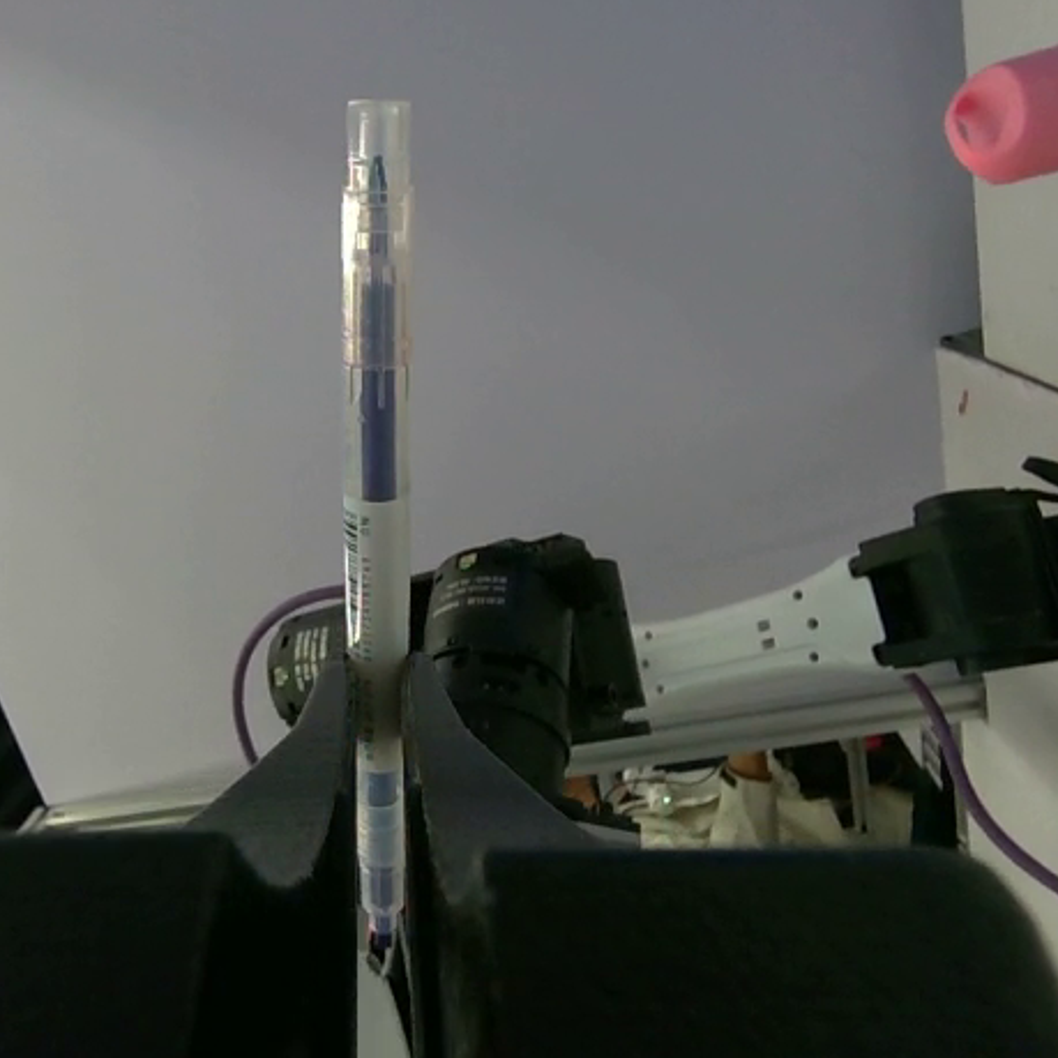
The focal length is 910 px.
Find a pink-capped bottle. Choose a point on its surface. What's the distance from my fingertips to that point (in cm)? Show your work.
Where the fingertips would meet: pixel (388, 639), depth ≈ 14.9 cm
Pink-capped bottle: pixel (1036, 114), depth ≈ 30.1 cm
Forward = object depth − fingertip depth = 30.1 − 14.9 = 15.2 cm
Right of the fingertips ≈ 21.6 cm
Down from the fingertips ≈ -15.8 cm
Distance = √(forward² + right² + down²) = √(15.2² + 21.6² + (-15.8)²) = 30.8 cm
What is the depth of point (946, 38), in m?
0.606
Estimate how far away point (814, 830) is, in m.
1.500
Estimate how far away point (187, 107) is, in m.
0.690
